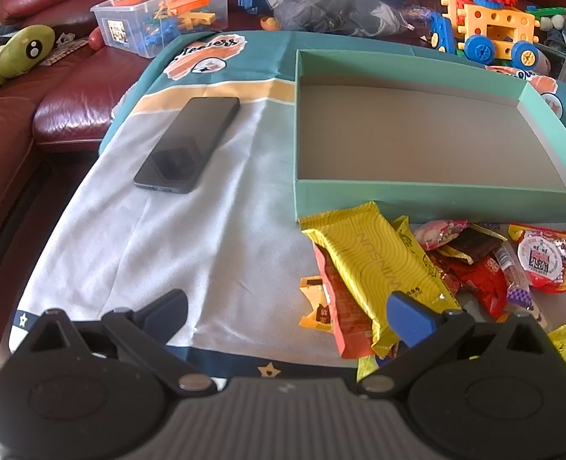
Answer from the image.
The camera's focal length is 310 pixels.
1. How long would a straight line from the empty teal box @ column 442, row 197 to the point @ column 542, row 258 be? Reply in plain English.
Close to 11.7 cm.
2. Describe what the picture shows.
A black gripper reaches over a cloth-covered surface with a phone, an empty green-edged box and a pile of colourful wrapped snacks, with toys and a dark red leather seat behind.
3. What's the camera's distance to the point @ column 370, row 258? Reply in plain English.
That's 20.9 cm.
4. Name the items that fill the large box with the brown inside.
None; that box is empty.
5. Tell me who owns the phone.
Can't tell from the photo.
